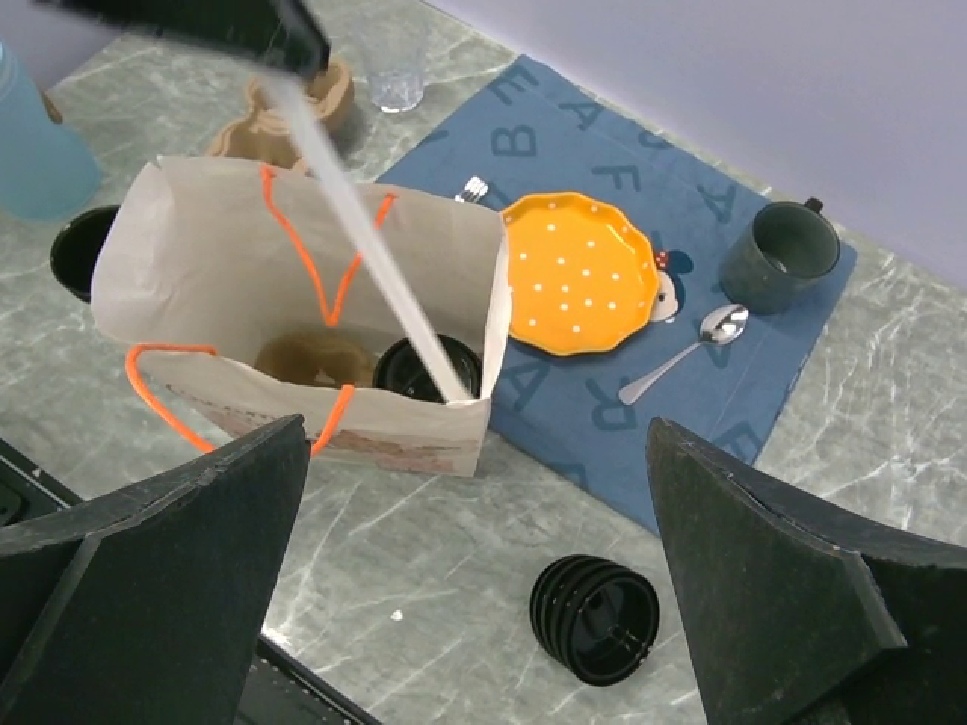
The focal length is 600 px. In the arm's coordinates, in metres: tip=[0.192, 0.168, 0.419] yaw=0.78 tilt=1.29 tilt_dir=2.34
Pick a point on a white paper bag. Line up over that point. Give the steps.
White paper bag: pixel (200, 268)
Spot straight below the gripper: (467, 566)
Offset right in the image ≈ -0.183 m
Offset up in the image ≈ 0.168 m
Image right, in the arm's axes = (cos(yaw), sin(yaw)) = (cos(0.78), sin(0.78)) = (0.711, 0.703)
Image up, in the arm's axes = (-sin(yaw), cos(yaw)) = (-0.703, 0.711)
Move = offset right * image right + offset up * image up = -0.183 * (0.711, 0.703) + 0.168 * (-0.703, 0.711) = (-0.248, -0.009) m
Goal = tip + move = (0.192, 0.168) + (-0.248, -0.009) = (-0.056, 0.159) m
Distance to move = sqrt((-0.248)^2 + (-0.009)^2) = 0.248 m
Lined up already (within 0.02 m)? 0.248 >= 0.02, so no
